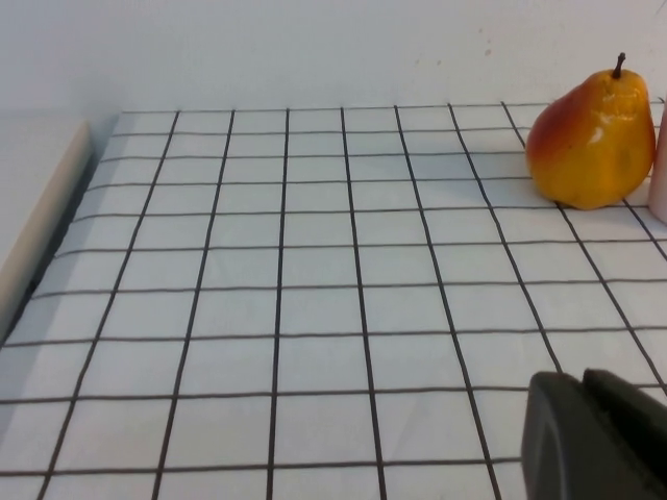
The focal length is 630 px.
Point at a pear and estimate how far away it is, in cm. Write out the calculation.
Pixel: (592, 144)
Opposite edges: (564, 97), (632, 192)
Size in the image = √((632 − 564)² + (192 − 97)²) = 117 px
Actual size ≈ 8.1 cm
Distance = focal length × actual size ÷ size in the image = 630 × 8.1 ÷ 117 = 43.6 cm
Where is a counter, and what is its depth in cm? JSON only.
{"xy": [282, 313], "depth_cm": 37.6}
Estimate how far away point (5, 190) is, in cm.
48.6
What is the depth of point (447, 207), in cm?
46.8
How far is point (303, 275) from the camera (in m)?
0.404
